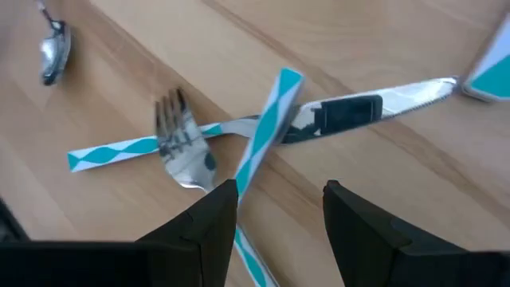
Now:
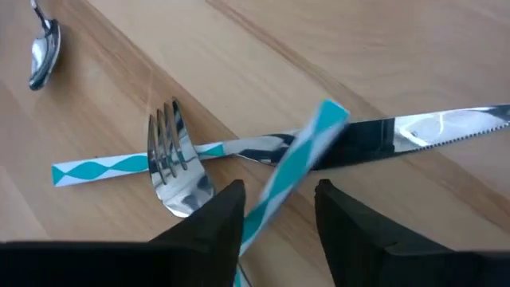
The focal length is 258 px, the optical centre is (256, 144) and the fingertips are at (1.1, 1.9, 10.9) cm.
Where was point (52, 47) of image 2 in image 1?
[62, 45]
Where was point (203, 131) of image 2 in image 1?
[204, 114]
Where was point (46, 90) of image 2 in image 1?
[58, 85]
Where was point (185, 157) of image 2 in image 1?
[190, 137]
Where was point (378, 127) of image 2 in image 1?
[346, 102]
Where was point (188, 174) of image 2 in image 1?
[194, 152]
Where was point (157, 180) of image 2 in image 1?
[166, 158]
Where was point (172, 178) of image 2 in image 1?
[179, 155]
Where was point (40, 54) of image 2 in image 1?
[50, 52]
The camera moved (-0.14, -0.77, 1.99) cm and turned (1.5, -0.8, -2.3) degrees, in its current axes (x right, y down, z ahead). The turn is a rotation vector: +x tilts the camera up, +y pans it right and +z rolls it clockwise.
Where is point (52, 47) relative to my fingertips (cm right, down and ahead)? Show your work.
Match in image 1: (62, 45)
Lens distortion: small
Corrected for the turn = (62, 45) rotated by (-1.5, 0.8, 2.3) degrees = (73, 46)
Parallax in x = 73 - 52 = 21 px
Pixels from centre = 73 - 256 = -183 px
Depth = (focal length * move right - pixels from centre * move ahead) / parallax = (258 * (-0.14) - (-183) * 1.99) / 21 = (-36.12 - (-364.17)) / 21 = 328.05 / 21 = 15.6 cm
Right of the camera ≈ -12.5 cm
Down from the camera ≈ -6.0 cm
Offset = (right, down, depth) - fingertips = (-12.5, -6.0, 15.6) - (1.1, 1.9, 10.9) = (-13.6, -7.9, 4.7) cm
Between the fingers? no
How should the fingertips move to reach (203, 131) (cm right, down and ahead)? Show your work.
Match in image 1: (204, 114)
Lens distortion: small, but there's too little parallax to triangulate reliably
Depth ≈ 12.5 cm
Right of the camera = (x - centre x) * depth / focal length = (203 - 256) * 12.5 / 258 = -2.6 cm
Down from the camera = (y - centre y) * depth / focal length = (131 - 144) * 12.5 / 258 = -0.6 cm
Offset = (right, down, depth) - fingertips = (-2.6, -0.6, 12.5) - (1.1, 1.9, 10.9) = (-3.7, -2.5, 1.6) cm
Between the fingers? no
